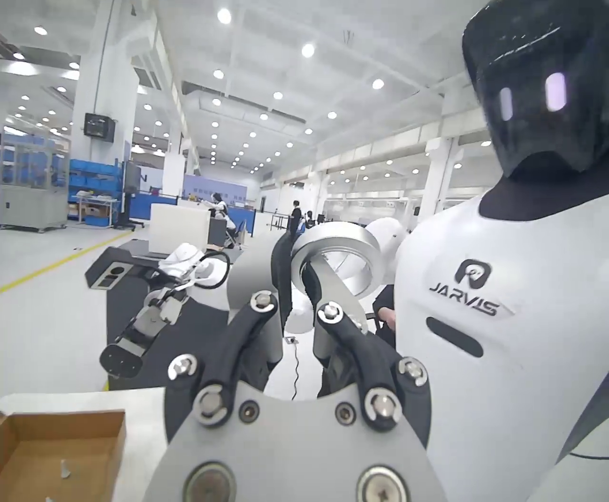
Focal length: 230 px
> Compute the depth of point (69, 79) in camera coordinates. Give it in metres. Round it.
4.6 m
> Tell me if point (399, 25) is farther away than point (124, 63). (yes/no)
No
> distance point (86, 24) and point (129, 265)
Give it in metres. Round it.
7.4 m
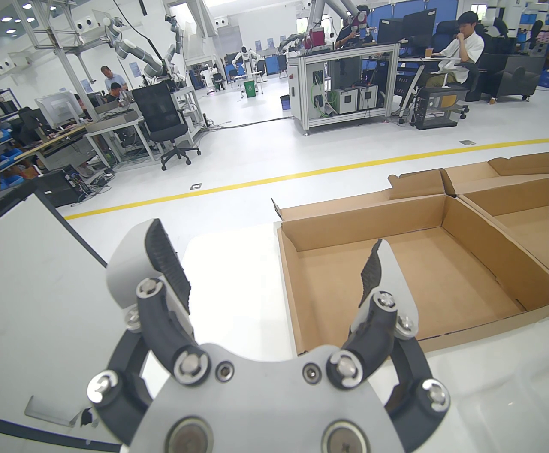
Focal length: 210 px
> Compute the depth of point (139, 95) in camera coordinates. Give it in metres. Round it.
2.6 m
> Tell me if point (176, 164) is farther away than point (225, 109). (yes/no)
No
> distance point (152, 108) and point (176, 164)
Give it in metres. Round it.
0.8 m
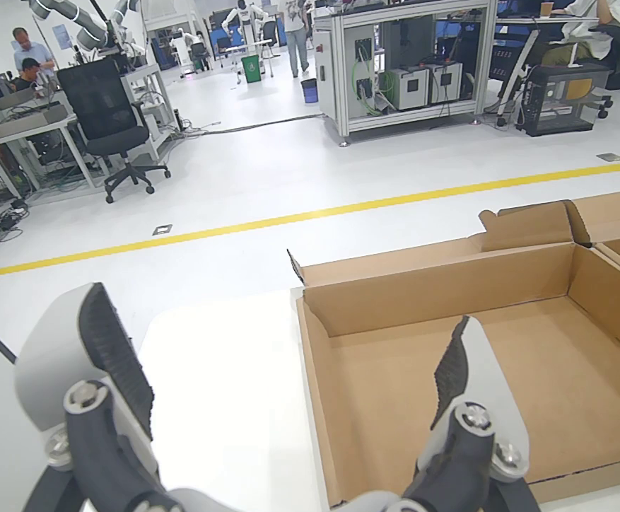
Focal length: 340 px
> Compute the depth of point (247, 82) in camera coordinates. Give it in metres. Round it.
5.6 m
> Tell me if point (541, 292) is farther away than point (248, 180). (yes/no)
No
> distance point (59, 77) and point (27, 237)
Give it in metres. Round it.
1.3 m
